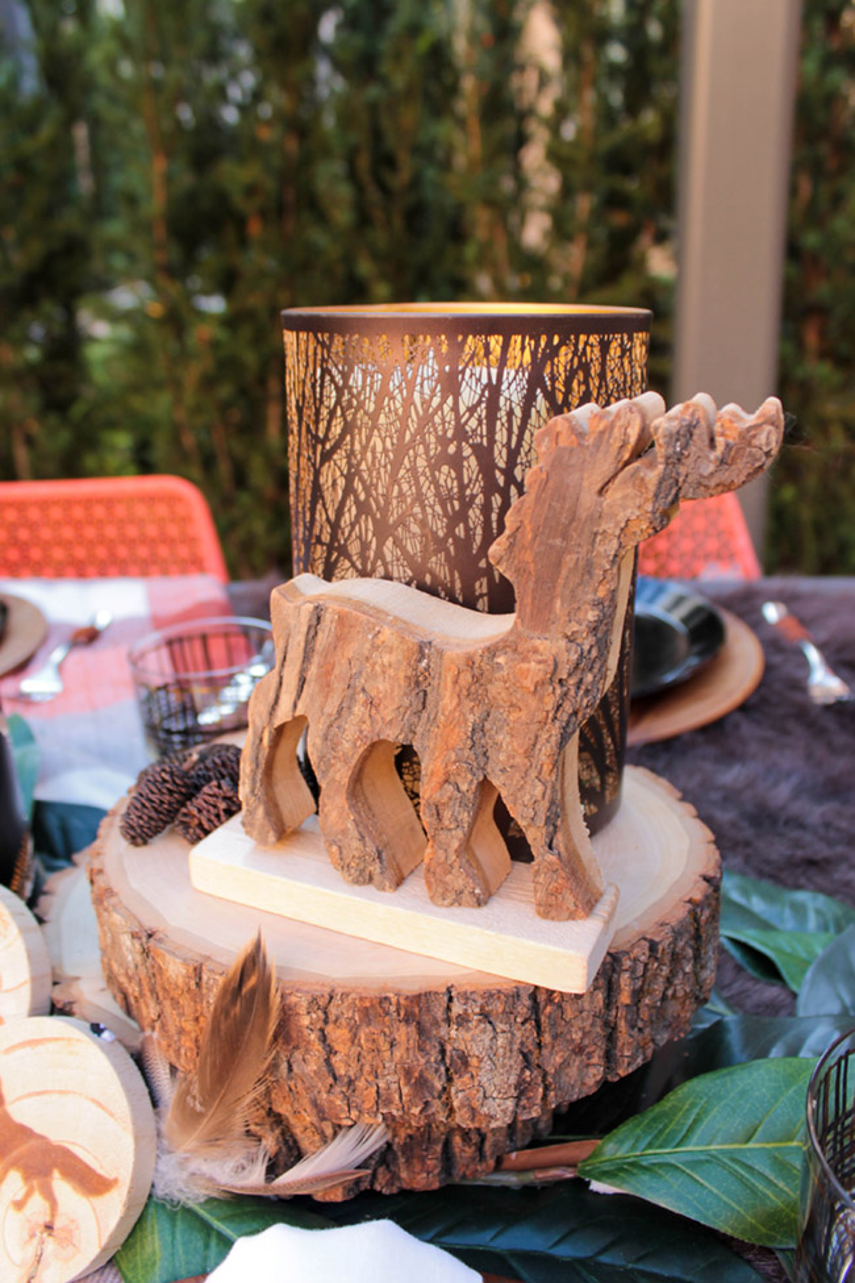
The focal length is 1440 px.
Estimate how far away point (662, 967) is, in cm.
63.0
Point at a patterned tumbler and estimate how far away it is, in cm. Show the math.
Position in the image: (445, 450)
Edge pixels: (390, 308), (595, 829)
Span in pixels = sqrt((595 - 390)^2 + (829 - 308)^2) = 560 px
Actual span: about 24.1 cm
Depth = focal length * actual span / span in pixels = 1440 * 24.1 / 560 = 62.0 cm
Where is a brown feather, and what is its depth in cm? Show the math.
Position in the image: (226, 1058)
Edge pixels: (195, 1150), (261, 937)
Span in pixels = sqrt((261 - 195)^2 + (1150 - 937)^2) = 223 px
Actual span: about 9.2 cm
Depth = focal length * actual span / span in pixels = 1440 * 9.2 / 223 = 59.4 cm
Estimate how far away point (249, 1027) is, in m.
0.589
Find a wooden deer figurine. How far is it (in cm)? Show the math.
Position in the image: (486, 666)
Edge pixels: (328, 848), (766, 402)
Span in pixels = sqrt((766 - 328)^2 + (848 - 402)^2) = 625 px
Actual span: about 25.7 cm
Depth = focal length * actual span / span in pixels = 1440 * 25.7 / 625 = 59.2 cm
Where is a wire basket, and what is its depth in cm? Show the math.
Position in the image: (197, 679)
Edge pixels: (144, 727), (265, 623)
Span in pixels = sqrt((265 - 144)^2 + (727 - 623)^2) = 160 px
Actual span: about 9.9 cm
Depth = focal length * actual span / span in pixels = 1440 * 9.9 / 160 = 89.1 cm
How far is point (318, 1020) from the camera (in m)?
0.596
